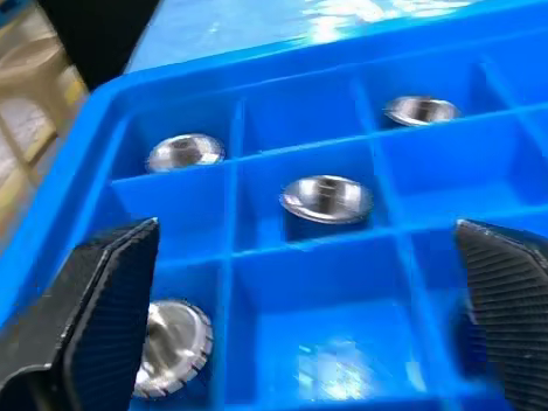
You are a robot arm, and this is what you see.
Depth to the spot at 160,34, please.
~39.1 centimeters

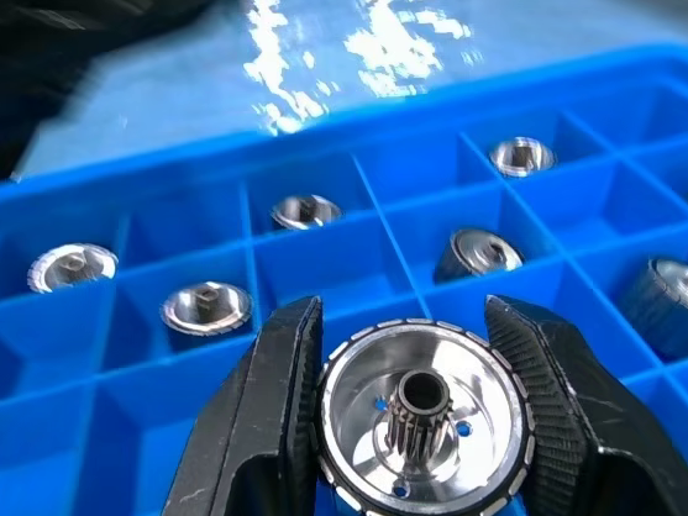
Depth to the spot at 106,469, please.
~14.0 centimeters

